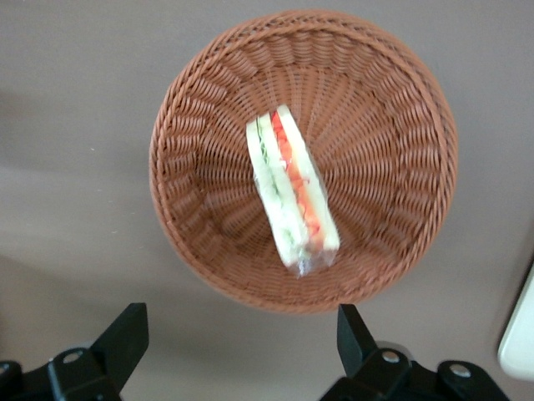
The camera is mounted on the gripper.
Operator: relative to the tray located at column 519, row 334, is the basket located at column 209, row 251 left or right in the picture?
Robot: left
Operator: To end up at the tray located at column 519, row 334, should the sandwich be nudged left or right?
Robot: right
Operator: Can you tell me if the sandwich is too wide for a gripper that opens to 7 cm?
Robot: no
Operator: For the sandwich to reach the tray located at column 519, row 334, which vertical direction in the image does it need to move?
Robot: down
